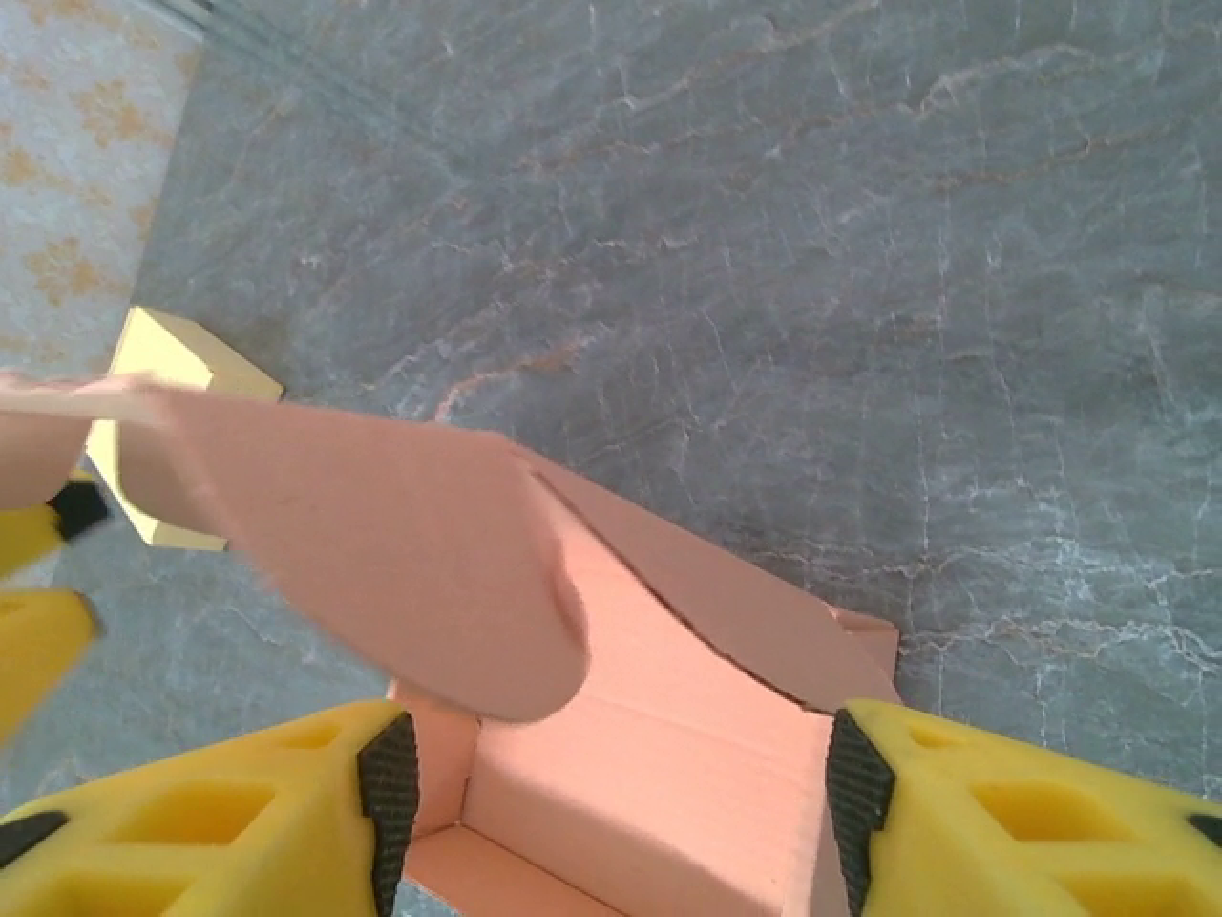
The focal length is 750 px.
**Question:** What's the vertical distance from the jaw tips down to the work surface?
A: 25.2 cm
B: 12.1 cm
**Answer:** B

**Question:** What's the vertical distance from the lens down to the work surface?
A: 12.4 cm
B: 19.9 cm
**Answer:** B

